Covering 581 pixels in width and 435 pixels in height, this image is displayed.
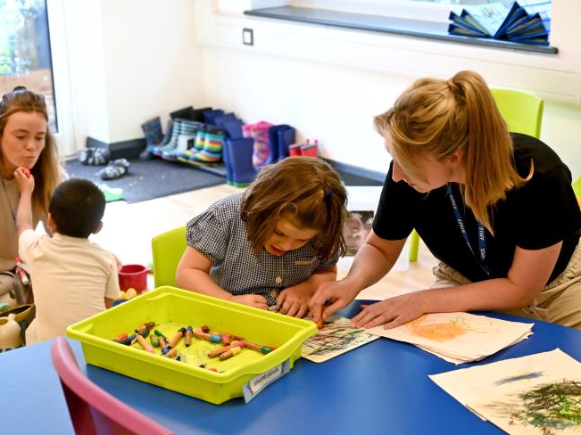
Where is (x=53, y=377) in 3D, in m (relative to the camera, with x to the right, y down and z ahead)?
(-0.44, 0.29, 1.56)

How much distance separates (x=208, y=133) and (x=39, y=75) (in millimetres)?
1111

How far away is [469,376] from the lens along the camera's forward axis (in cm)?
156

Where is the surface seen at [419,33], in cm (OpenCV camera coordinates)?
(61, -88, 408)

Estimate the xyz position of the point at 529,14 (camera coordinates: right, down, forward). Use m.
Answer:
(1.04, -0.88, 3.75)

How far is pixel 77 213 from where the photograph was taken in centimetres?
249

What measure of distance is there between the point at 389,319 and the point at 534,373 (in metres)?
0.34

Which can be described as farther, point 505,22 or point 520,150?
point 505,22

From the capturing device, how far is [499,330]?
1739mm

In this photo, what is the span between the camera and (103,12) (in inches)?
199

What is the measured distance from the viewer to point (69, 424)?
4.62 feet

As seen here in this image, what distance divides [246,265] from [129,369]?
571 mm

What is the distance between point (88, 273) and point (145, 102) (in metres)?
3.07

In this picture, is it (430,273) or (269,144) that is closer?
(430,273)

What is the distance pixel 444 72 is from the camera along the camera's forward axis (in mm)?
4024

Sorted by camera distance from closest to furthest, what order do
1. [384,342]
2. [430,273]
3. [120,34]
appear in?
[384,342] → [430,273] → [120,34]

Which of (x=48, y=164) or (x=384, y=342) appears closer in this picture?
(x=384, y=342)

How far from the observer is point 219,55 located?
5466 mm

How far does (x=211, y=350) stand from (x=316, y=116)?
3.33 m

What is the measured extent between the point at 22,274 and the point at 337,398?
1.84m

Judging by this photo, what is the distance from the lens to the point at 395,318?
1.80 meters

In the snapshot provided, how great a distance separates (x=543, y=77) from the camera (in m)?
3.66

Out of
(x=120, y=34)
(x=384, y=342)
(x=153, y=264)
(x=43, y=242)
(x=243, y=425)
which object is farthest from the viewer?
(x=120, y=34)
